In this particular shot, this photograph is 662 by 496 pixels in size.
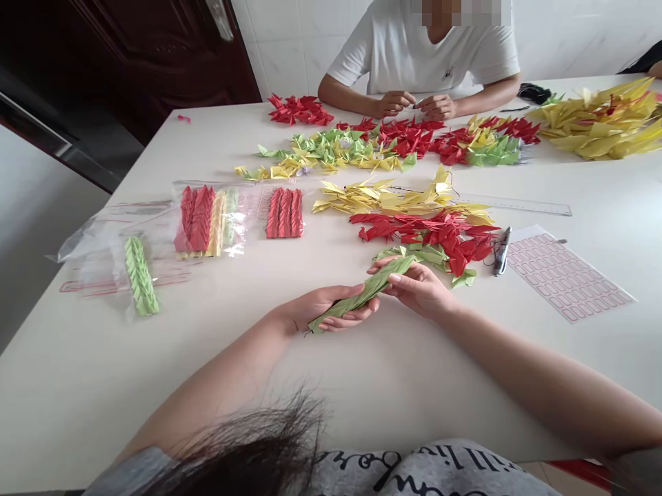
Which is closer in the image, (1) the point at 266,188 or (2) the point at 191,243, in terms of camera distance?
(2) the point at 191,243

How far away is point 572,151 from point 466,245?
0.535m

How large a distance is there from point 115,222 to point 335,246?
0.462 metres

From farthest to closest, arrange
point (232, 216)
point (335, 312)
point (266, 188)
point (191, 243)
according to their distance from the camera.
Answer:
point (266, 188) → point (232, 216) → point (191, 243) → point (335, 312)

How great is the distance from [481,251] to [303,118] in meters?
0.728

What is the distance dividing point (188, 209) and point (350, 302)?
366 mm

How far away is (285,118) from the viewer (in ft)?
2.285

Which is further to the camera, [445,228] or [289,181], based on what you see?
[289,181]

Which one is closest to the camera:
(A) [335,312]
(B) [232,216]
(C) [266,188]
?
(A) [335,312]

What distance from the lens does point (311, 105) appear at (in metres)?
0.742

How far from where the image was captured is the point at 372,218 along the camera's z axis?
0.408 m

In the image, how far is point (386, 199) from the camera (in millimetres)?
444

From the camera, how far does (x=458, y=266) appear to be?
340 mm

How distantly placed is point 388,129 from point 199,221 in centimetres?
58.6

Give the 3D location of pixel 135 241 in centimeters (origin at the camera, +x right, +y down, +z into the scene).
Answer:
(-36.0, -1.6, 39.5)

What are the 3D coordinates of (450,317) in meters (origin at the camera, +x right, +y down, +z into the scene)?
(0.151, 0.117, 0.277)

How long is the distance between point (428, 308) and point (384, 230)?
0.591 feet

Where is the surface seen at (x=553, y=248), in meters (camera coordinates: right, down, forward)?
(0.398, 0.001, 0.394)

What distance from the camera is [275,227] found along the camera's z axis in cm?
42.7

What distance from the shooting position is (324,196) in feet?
1.544

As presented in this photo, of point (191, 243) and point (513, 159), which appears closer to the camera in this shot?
point (191, 243)

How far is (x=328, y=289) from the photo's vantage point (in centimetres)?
27.2

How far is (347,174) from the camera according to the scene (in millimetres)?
534
